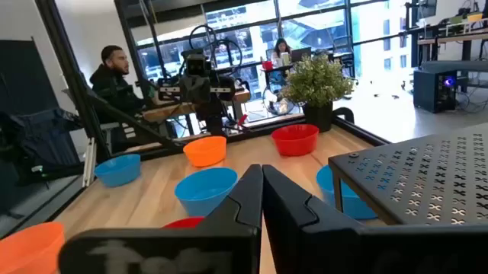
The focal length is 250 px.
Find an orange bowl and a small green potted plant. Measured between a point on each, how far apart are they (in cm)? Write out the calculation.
Orange bowl: pixel (206, 157), depth ≈ 63.1 cm
Small green potted plant: pixel (319, 86), depth ≈ 62.9 cm
Offset in the image plane ≈ 33.8 cm
Depth offset = 63.1 - 62.9 = 0.2 cm
Total distance = √(offset in the image plane² + depth offset²) = √(33.8² + 0.2²) = 33.8 cm
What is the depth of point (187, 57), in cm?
62.2
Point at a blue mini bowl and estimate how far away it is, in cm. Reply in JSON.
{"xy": [203, 189], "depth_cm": 49.9}
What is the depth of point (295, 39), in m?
4.27
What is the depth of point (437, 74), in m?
2.92
